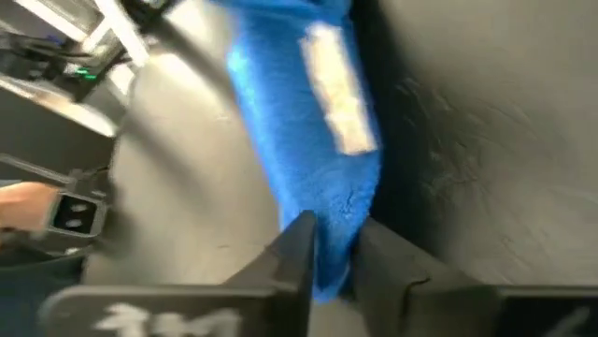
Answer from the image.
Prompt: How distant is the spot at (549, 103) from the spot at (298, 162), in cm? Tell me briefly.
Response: It comes to 10.4 cm.

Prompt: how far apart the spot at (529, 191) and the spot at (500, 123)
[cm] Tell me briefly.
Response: The distance is about 3.2 cm.

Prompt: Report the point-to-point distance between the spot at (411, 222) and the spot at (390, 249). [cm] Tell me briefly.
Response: I'd say 6.7 cm.

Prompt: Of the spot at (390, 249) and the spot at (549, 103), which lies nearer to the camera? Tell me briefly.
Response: The spot at (390, 249) is closer.

